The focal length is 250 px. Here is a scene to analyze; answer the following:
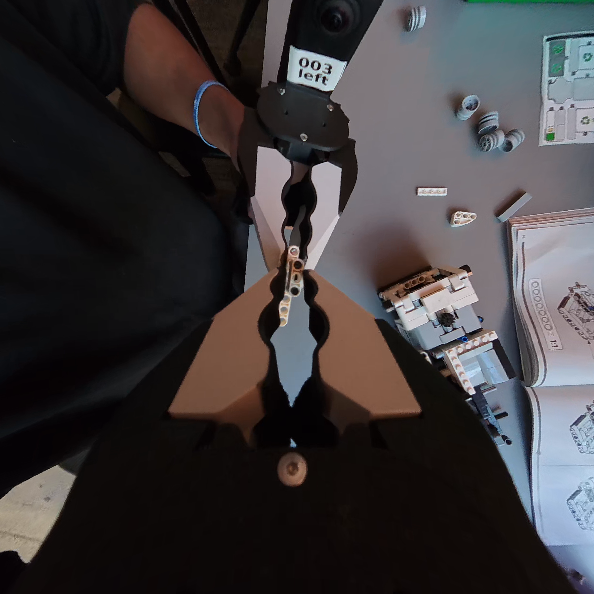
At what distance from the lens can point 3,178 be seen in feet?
0.578

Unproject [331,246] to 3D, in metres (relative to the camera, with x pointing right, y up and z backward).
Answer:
(0.043, 0.063, -0.310)

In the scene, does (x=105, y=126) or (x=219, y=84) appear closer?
(x=105, y=126)

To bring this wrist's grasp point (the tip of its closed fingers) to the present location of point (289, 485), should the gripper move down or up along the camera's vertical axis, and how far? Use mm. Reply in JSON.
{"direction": "down", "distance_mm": 51}

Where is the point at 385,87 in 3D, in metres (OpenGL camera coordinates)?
(0.105, 0.249, -0.296)

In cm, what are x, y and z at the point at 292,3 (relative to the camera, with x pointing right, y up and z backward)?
(-0.2, 16.7, -14.2)

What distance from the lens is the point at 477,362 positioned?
9.48 inches

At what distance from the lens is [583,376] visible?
26.2 cm

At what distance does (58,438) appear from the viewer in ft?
0.771

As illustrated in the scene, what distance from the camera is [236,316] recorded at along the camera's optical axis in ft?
0.318

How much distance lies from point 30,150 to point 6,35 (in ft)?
0.271

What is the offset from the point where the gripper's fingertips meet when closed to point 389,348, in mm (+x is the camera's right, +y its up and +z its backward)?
(32, -32, 70)

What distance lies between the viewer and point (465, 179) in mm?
290

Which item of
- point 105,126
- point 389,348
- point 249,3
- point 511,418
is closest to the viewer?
point 389,348

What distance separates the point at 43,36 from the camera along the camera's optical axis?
0.717 feet

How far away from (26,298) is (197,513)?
0.800 feet

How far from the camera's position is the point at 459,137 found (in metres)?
0.289

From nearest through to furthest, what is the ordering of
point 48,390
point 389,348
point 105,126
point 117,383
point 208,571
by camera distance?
point 208,571 < point 389,348 < point 48,390 < point 105,126 < point 117,383

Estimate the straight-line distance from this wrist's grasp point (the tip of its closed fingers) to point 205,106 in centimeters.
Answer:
24.2

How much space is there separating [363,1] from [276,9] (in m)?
0.272

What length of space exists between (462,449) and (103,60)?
1.381 ft

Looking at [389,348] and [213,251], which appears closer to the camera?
[389,348]

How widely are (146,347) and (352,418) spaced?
0.294m

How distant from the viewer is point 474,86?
285 mm

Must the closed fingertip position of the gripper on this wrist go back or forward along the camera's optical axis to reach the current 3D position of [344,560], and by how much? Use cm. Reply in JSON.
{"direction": "back", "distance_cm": 11.3}

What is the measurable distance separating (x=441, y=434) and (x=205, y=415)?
0.058 metres

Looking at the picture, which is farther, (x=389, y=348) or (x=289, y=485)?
(x=389, y=348)
